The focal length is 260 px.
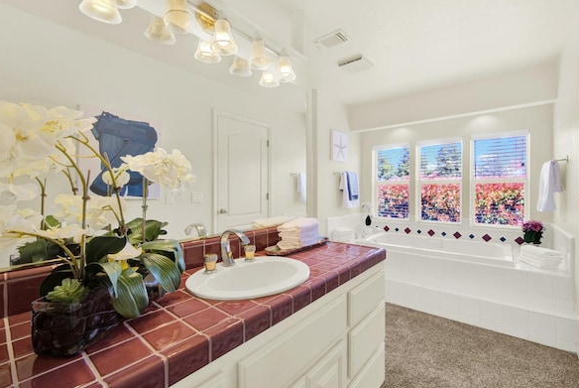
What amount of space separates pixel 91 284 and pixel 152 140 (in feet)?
2.22

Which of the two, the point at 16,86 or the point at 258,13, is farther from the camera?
the point at 258,13

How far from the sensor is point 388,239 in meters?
3.75

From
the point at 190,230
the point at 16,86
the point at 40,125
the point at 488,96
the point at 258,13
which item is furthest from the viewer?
the point at 488,96

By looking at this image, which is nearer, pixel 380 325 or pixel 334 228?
pixel 380 325

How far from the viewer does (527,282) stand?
2181 millimetres

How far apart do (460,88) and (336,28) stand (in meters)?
1.94

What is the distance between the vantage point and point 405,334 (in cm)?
219

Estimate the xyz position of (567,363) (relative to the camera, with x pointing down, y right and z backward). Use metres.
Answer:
(1.19, 1.96, -1.78)

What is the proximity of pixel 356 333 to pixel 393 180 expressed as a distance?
3.01 metres

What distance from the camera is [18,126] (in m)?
0.50

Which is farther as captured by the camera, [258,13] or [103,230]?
[258,13]

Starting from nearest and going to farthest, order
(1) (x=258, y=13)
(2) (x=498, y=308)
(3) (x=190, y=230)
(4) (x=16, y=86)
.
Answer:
1. (4) (x=16, y=86)
2. (3) (x=190, y=230)
3. (1) (x=258, y=13)
4. (2) (x=498, y=308)

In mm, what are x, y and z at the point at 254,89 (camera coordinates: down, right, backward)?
(-669, -223, -1646)

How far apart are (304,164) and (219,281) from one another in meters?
1.22

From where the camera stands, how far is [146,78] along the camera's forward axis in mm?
1128

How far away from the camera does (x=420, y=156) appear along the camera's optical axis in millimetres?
3661

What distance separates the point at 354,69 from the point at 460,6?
3.11 feet

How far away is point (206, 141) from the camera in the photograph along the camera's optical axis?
1.35 m

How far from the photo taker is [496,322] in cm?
220

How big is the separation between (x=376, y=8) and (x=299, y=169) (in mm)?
1222

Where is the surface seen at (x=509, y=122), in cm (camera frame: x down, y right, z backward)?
(-86, 263, -300)

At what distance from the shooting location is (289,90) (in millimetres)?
2019
